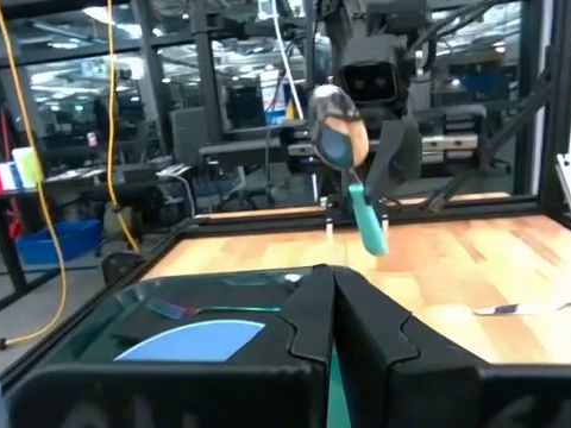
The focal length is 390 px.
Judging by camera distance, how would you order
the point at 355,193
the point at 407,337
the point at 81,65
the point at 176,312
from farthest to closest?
the point at 81,65
the point at 176,312
the point at 355,193
the point at 407,337

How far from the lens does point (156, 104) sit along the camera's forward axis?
3.892 m

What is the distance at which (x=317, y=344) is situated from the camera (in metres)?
0.063

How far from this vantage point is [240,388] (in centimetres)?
3.5

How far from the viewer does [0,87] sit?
457.3 cm

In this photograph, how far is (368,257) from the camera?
63.2cm

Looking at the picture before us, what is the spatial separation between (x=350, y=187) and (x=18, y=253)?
161.91 inches

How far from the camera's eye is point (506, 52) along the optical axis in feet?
12.435

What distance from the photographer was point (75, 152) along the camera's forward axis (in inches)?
164.11

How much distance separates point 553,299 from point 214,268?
497 millimetres

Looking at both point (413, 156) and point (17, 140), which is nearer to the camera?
point (413, 156)

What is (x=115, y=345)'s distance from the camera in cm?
46.3

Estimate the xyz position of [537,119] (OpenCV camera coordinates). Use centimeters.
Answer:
(48.4, -18.2, 72.1)

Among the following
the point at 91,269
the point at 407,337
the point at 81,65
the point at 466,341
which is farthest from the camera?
the point at 81,65

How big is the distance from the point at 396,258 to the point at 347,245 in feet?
0.352

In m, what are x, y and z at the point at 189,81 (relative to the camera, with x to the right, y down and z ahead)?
(-0.971, -1.349, 3.959)

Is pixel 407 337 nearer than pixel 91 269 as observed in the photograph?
Yes

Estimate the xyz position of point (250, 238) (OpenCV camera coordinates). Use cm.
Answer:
(-7.2, 5.1, 80.6)

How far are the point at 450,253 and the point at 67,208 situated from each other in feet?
13.996

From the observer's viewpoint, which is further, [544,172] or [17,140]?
[17,140]

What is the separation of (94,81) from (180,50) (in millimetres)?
1232

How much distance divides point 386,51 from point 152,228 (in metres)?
3.907

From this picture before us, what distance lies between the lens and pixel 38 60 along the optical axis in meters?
4.453
